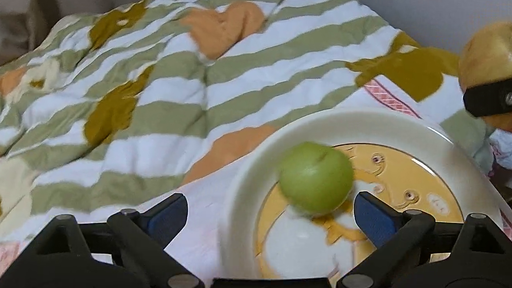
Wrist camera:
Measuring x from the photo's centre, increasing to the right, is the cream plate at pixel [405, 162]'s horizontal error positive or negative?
positive
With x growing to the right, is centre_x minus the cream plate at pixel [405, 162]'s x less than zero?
yes
